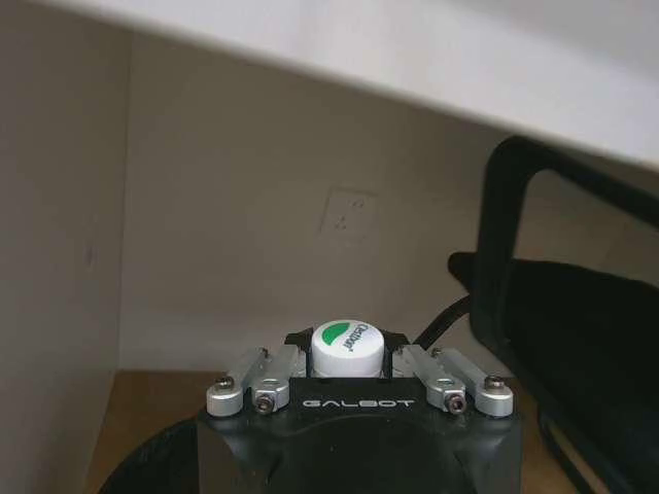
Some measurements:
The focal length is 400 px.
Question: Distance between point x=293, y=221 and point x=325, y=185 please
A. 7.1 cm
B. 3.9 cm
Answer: A

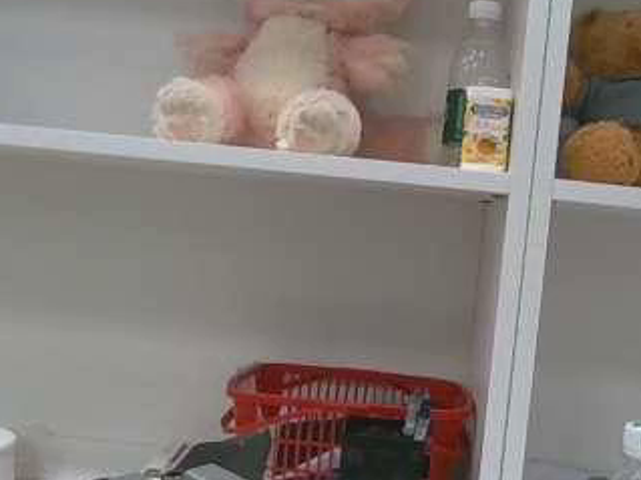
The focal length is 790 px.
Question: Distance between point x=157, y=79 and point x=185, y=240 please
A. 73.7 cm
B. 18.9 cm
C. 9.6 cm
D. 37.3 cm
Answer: B

